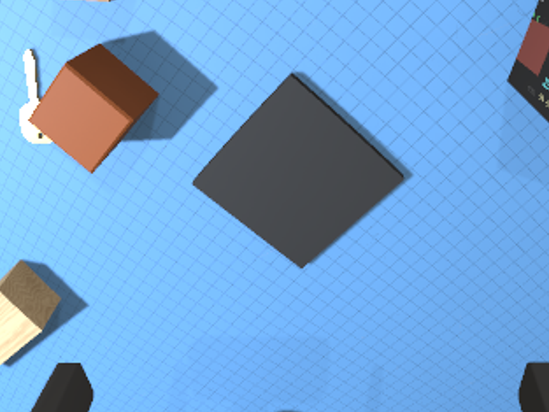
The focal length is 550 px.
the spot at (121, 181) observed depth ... 30.4 cm
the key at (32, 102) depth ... 28.2 cm
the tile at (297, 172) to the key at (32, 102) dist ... 15.2 cm
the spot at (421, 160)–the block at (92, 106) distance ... 16.7 cm
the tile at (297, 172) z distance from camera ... 28.4 cm
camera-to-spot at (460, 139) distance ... 27.2 cm
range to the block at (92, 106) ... 23.9 cm
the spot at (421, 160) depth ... 28.0 cm
